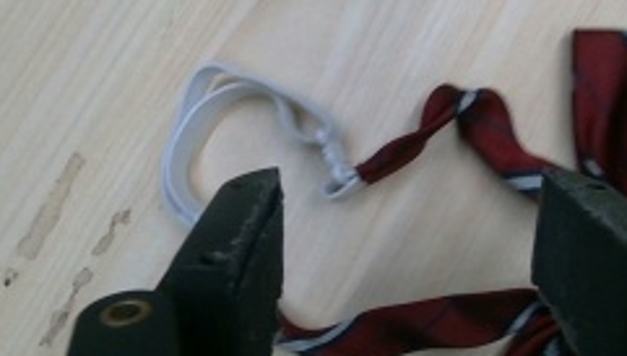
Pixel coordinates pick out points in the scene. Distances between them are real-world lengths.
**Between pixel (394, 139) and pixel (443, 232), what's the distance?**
3 cm

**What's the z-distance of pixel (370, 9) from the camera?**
18 cm

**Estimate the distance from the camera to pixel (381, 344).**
16 cm

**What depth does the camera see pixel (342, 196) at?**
17 cm

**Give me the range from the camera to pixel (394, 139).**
17 cm

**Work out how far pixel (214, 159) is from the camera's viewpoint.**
19 cm

